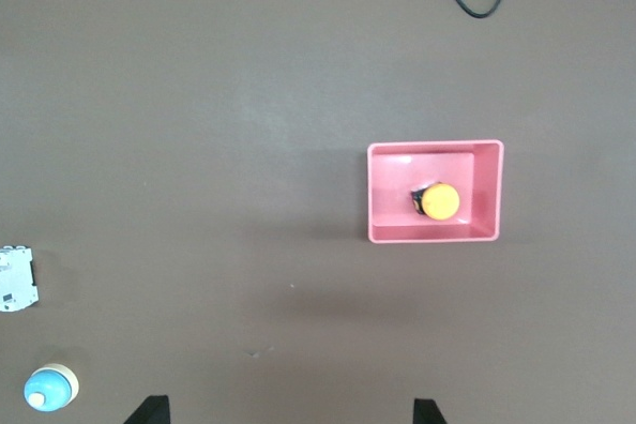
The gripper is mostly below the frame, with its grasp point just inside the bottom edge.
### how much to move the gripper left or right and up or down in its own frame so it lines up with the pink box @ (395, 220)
Right 10.7 centimeters, up 6.6 centimeters

